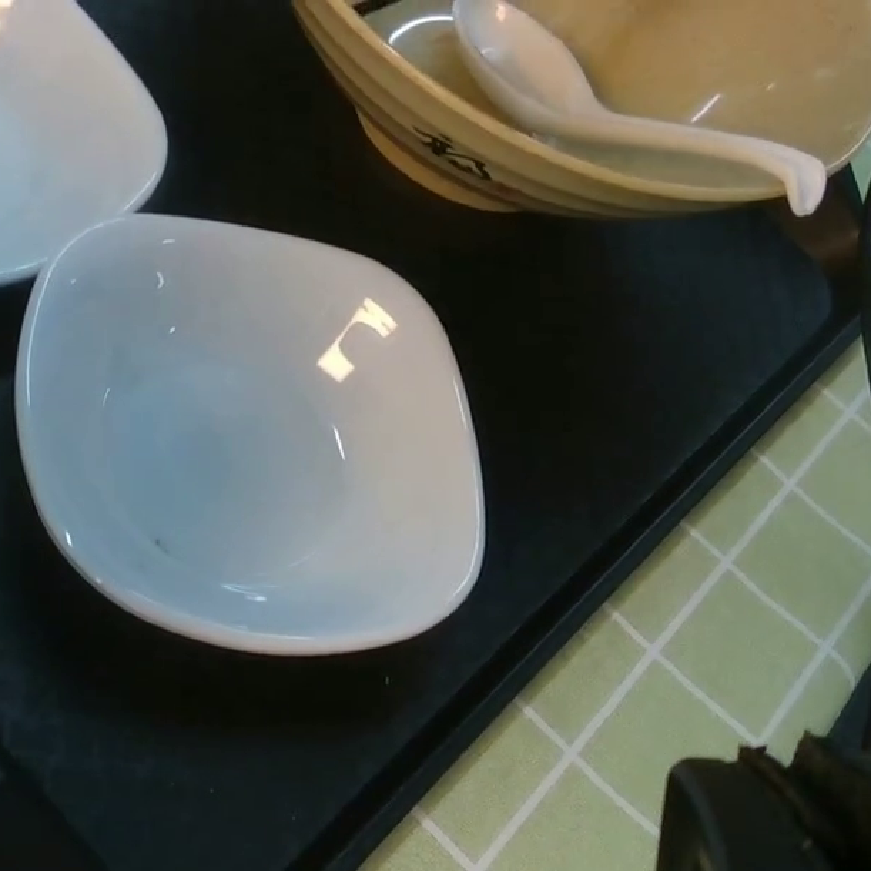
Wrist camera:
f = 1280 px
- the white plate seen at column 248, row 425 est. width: 124 mm
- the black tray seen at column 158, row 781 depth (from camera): 308 mm
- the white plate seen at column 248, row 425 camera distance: 357 mm
